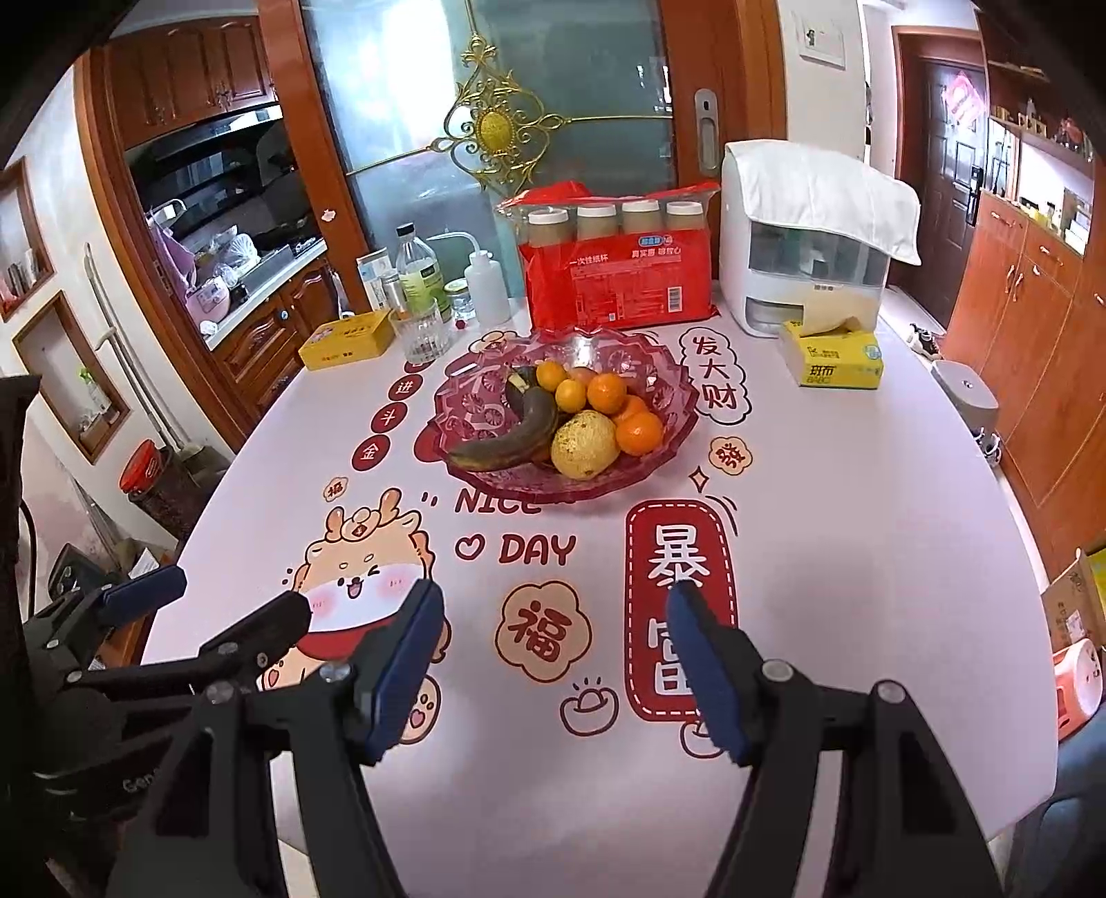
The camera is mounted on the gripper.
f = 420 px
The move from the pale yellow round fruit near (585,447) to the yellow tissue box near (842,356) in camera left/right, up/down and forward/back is 35 cm right, 13 cm up and 6 cm forward.
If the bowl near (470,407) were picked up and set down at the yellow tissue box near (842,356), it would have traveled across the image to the right.
